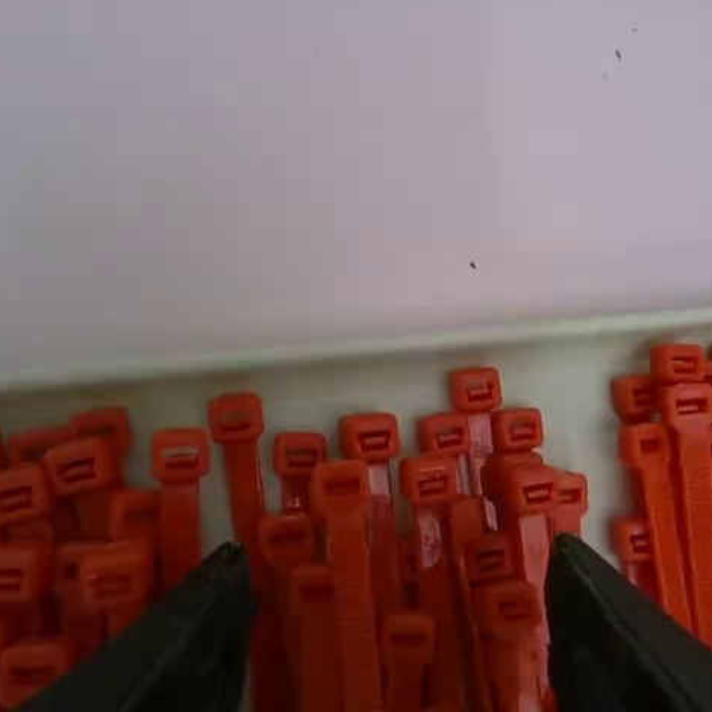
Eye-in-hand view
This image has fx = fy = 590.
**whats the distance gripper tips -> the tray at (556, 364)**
Distance is 2.1 inches.

